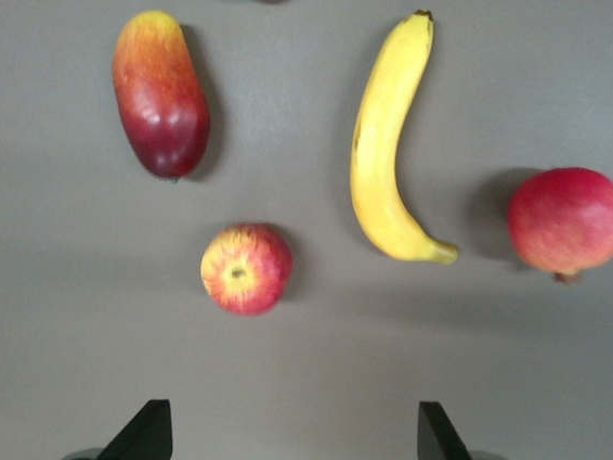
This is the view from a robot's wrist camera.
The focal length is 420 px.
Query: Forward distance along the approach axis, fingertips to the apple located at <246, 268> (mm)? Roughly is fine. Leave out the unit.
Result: 163
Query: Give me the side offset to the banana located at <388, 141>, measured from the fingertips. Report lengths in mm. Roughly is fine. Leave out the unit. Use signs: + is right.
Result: 60
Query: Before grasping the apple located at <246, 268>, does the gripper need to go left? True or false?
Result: True.
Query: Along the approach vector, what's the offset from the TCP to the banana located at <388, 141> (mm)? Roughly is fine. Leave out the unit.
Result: 162
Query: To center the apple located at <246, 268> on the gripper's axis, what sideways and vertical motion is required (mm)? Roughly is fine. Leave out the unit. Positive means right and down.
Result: (-47, -45)
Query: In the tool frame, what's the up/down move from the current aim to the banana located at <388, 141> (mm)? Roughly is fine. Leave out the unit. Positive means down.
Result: -141
